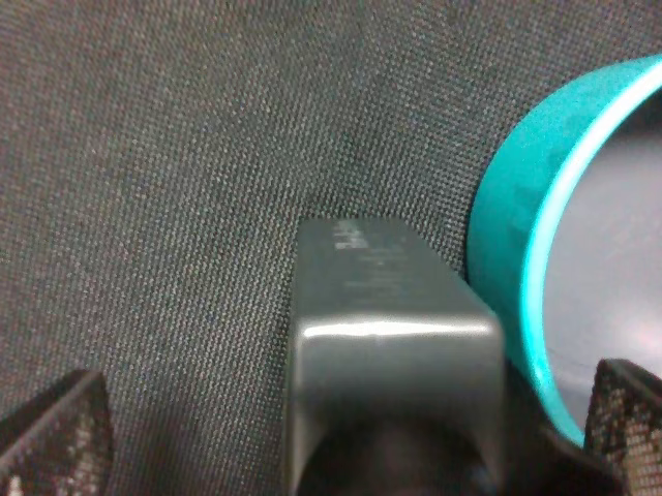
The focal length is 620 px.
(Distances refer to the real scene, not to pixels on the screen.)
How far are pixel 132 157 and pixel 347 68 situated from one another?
2.62 inches

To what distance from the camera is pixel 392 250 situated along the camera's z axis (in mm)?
136

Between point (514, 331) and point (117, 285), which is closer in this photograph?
point (514, 331)

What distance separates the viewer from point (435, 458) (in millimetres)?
82

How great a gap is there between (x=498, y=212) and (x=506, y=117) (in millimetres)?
40

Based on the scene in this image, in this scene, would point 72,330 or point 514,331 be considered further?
point 72,330

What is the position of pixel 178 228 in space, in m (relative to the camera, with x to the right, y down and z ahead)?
(-0.045, -0.007, 0.186)

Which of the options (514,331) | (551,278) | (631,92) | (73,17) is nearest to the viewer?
(631,92)

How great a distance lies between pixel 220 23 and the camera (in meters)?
0.17

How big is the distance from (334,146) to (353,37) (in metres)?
0.03

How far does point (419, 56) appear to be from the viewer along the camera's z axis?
0.18 m

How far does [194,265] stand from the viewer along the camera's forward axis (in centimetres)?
18.9

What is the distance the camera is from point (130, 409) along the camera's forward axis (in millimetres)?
198

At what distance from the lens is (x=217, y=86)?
0.18m

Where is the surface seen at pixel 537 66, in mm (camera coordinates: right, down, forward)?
(60, -54, 181)

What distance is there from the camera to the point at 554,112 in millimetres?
156

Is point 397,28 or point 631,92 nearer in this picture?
point 631,92

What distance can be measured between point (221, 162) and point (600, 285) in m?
0.12

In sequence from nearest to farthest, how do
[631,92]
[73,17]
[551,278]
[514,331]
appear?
[631,92]
[514,331]
[73,17]
[551,278]

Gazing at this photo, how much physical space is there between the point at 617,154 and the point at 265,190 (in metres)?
0.10

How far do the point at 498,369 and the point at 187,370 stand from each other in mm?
126

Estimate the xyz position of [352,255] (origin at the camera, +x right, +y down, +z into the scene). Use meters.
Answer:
(0.005, 0.001, 0.131)

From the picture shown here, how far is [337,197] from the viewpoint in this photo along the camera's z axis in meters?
0.19
